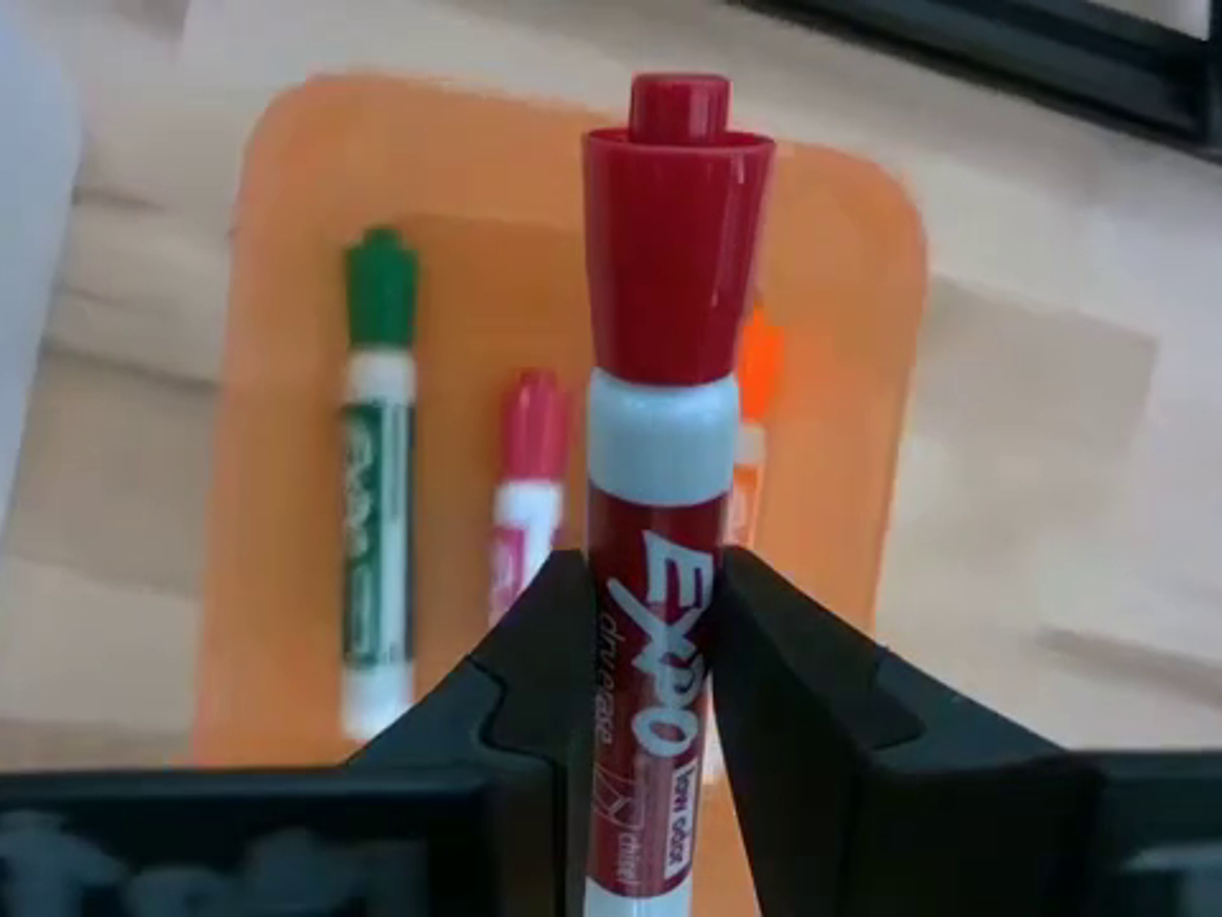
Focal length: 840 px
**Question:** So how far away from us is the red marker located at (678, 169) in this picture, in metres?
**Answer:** Roughly 0.074 metres

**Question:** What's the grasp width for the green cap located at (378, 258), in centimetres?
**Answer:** Roughly 1.6 centimetres

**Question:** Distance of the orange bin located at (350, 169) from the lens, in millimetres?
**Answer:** Roughly 207 millimetres

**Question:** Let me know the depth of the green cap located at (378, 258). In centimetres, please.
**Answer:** Roughly 19.3 centimetres

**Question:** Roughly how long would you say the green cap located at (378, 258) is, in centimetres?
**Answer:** Roughly 2.7 centimetres

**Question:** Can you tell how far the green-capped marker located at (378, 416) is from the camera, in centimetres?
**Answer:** Roughly 19.6 centimetres

